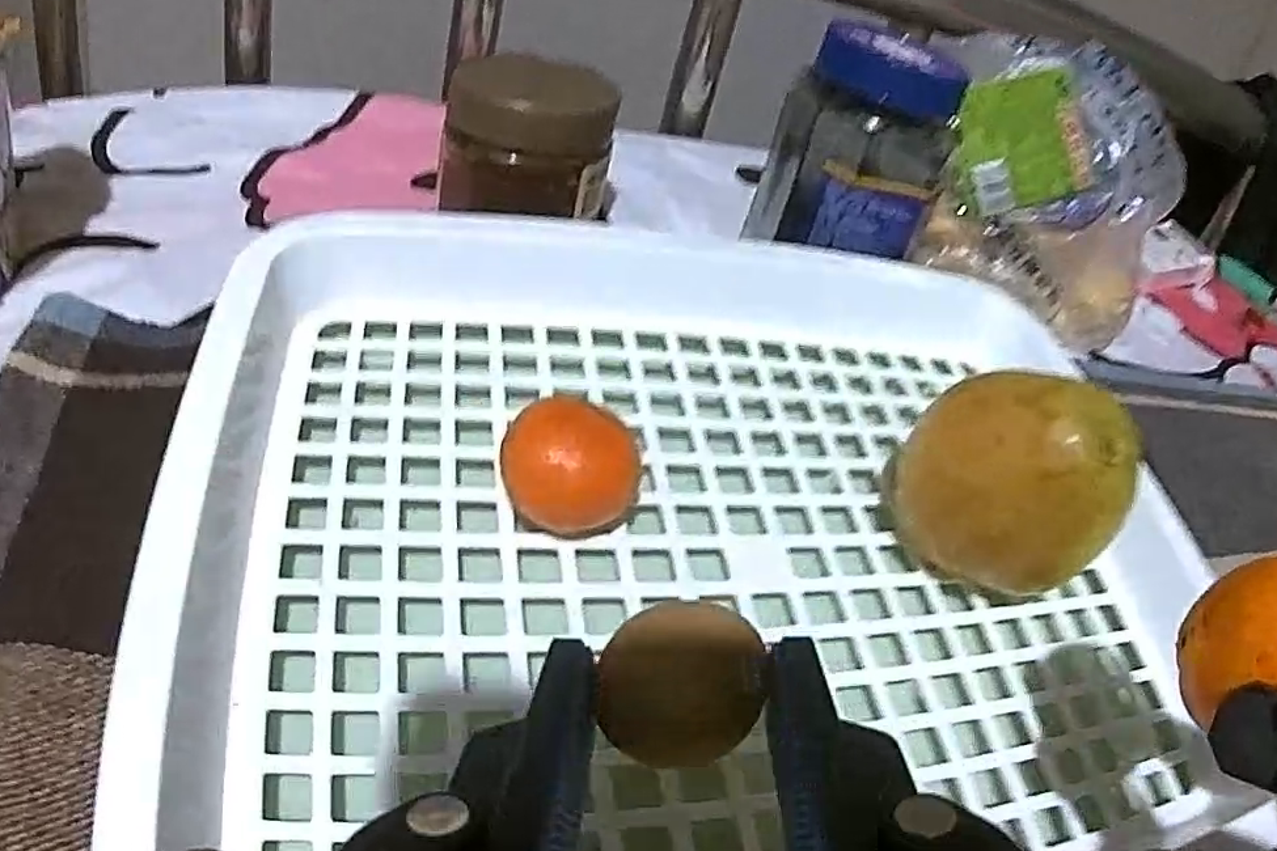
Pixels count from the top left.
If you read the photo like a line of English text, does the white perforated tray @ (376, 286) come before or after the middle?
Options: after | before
before
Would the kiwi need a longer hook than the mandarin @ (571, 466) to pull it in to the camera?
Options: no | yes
no
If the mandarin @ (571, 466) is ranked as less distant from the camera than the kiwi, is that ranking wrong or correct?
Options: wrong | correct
wrong
